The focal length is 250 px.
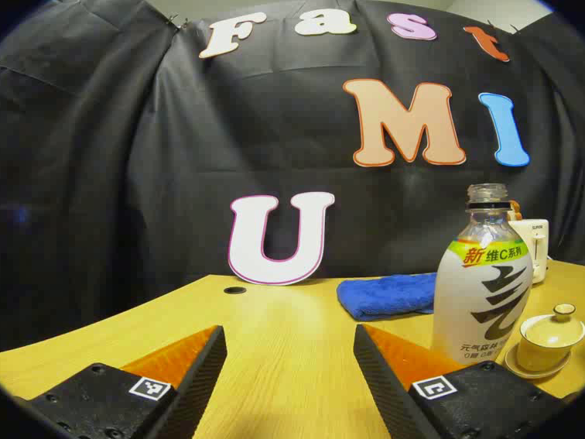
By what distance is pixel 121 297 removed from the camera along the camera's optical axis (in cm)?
65.5

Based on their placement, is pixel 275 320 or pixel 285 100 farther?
pixel 285 100

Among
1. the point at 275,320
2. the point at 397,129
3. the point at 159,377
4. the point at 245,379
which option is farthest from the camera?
the point at 397,129

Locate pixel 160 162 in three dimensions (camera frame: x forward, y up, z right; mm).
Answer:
(674, 203, -409)

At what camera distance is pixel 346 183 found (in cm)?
67.4

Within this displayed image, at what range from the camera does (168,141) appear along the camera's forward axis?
67.8cm

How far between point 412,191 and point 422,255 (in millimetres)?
216

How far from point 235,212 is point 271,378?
552 millimetres

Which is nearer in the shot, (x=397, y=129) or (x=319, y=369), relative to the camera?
(x=319, y=369)

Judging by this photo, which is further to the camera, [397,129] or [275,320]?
[397,129]

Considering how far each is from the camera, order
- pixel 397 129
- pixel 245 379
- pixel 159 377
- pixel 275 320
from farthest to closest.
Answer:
pixel 397 129, pixel 275 320, pixel 245 379, pixel 159 377

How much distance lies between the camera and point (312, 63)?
2.230 feet

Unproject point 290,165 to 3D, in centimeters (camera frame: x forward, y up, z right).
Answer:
(68.7, 17.4, -0.6)

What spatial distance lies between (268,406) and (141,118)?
0.916m

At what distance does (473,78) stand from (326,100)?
0.602m

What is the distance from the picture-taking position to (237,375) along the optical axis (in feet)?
0.635

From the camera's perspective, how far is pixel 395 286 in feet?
1.443

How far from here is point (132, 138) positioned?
2.192ft

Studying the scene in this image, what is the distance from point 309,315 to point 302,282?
240 millimetres

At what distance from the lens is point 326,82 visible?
67.6cm

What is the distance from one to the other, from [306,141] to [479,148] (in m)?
0.575

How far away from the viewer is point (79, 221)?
1.744 feet

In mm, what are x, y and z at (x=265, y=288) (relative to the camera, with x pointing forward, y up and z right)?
(547, -180, -63)
